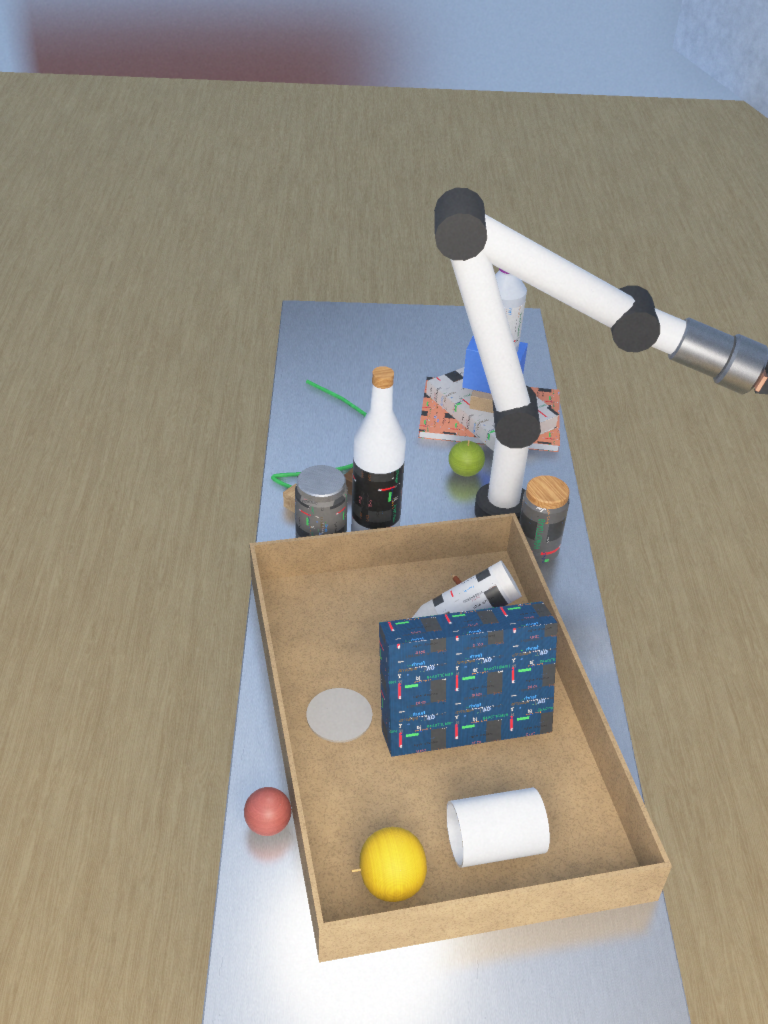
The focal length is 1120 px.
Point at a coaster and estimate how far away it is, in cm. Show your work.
Location: (339, 715)
Edge pixels: (306, 715), (371, 715)
Size in pixels = 371 - 306 = 65 px
Physical size ≈ 8.6 cm
Depth = focal length · physical size / size in pixels = 1120 · 8.6 / 65 = 148.2 cm
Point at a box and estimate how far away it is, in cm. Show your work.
Location: (467, 677)
Edge pixels: (381, 690), (555, 667)
Size in pixels = √((555 - 381)² + (690 - 667)²) = 176 px
Physical size ≈ 22.2 cm
Depth = focal length · physical size / size in pixels = 1120 · 22.2 / 176 = 141.3 cm
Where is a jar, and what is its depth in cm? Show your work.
Location: (320, 502)
Edge pixels: (321, 465), (321, 534)
Size in pixels = 534 - 465 = 69 px
Physical size ≈ 10.3 cm
Depth = focal length · physical size / size in pixels = 1120 · 10.3 / 69 = 167.2 cm
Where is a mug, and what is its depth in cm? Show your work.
Location: (497, 827)
Edge pixels: (492, 794), (503, 859)
Size in pixels = √((503 - 492)² + (859 - 794)²) = 66 px
Physical size ≈ 7.3 cm
Depth = focal length · physical size / size in pixels = 1120 · 7.3 / 66 = 123.9 cm
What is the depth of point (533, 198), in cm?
474.4
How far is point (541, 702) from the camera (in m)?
1.434
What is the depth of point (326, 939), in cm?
120.2
